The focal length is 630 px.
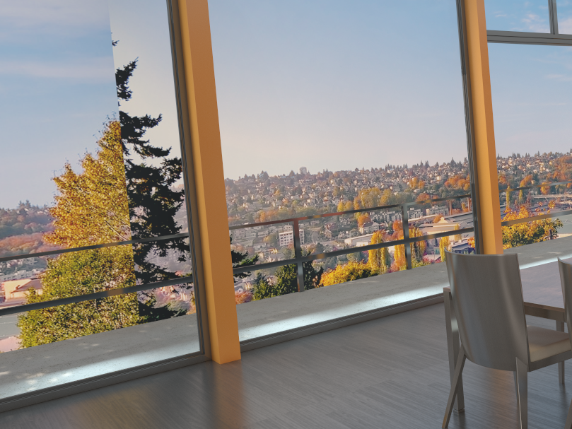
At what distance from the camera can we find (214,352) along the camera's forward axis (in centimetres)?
498

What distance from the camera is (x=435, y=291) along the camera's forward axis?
6.23 meters

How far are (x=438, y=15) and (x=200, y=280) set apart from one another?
3.55 meters

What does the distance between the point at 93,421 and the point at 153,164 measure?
6.14ft

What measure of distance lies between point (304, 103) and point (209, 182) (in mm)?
1215

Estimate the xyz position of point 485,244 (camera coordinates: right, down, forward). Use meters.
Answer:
(2.08, 0.31, 6.48)

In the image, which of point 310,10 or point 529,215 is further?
point 529,215

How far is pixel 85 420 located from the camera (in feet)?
13.2

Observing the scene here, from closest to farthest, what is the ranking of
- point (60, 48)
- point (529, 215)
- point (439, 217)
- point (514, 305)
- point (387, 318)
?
point (514, 305)
point (60, 48)
point (387, 318)
point (439, 217)
point (529, 215)

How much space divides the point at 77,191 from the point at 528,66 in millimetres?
5020

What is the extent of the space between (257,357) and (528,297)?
2.46 m

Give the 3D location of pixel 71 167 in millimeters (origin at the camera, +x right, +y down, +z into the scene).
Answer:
(-1533, -340, 4524)

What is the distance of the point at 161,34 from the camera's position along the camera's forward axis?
482 centimetres

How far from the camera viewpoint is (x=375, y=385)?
4109mm

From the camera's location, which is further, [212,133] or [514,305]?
[212,133]

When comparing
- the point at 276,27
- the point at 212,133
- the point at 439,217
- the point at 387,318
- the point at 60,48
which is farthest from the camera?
the point at 439,217

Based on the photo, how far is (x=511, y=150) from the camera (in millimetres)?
6738

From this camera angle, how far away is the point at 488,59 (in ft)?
20.6

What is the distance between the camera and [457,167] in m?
6.35

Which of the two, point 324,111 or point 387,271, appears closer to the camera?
point 324,111

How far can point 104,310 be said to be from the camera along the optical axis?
4663mm

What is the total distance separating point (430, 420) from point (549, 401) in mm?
715

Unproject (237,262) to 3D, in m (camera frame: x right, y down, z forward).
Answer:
(-0.39, 0.39, 5.17)
